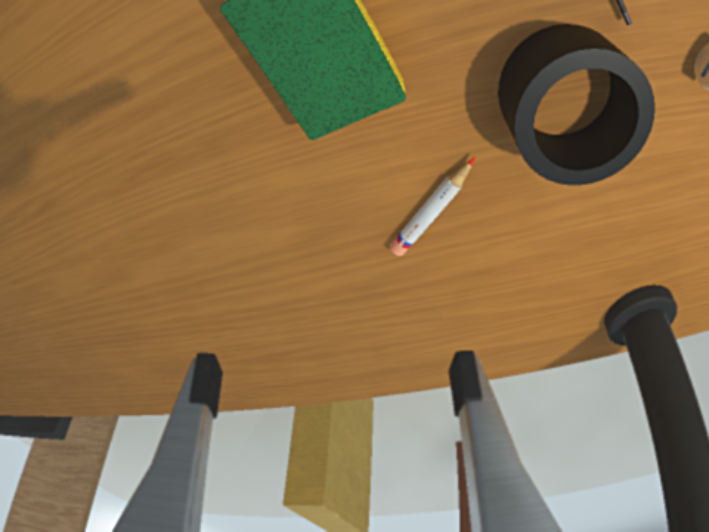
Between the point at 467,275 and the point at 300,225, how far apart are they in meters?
0.166

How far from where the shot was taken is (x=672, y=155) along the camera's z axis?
33.1 cm

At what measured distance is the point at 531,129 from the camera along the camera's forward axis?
27.6cm

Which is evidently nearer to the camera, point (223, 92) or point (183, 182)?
point (223, 92)

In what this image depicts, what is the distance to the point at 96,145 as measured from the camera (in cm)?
34.4

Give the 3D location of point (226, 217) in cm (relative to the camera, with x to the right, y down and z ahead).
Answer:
(-11.2, -4.2, 40.1)

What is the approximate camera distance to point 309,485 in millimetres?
1563

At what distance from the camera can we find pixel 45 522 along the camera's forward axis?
66.31 inches

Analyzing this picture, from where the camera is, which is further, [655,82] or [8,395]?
[8,395]

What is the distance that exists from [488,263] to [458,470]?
2551 mm

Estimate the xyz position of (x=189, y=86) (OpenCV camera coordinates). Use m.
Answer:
(-0.118, -0.131, 0.309)

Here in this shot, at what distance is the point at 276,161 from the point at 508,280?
0.817ft

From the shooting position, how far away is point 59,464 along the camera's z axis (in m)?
1.916

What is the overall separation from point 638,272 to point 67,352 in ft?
2.452

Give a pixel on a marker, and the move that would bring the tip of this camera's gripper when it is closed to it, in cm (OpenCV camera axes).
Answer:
(430, 209), offset (6.6, -7.2, 24.5)

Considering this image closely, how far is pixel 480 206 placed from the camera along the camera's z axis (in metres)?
0.383

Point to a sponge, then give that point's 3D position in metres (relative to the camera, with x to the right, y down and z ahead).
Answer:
(319, 59), at (-0.020, -0.125, 0.266)

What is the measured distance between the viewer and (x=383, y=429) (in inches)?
103.43
